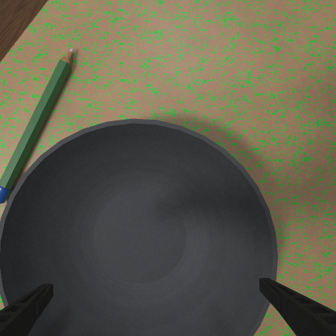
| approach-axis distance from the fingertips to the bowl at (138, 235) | 10 centimetres. |
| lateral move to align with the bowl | Left 1 centimetre. |
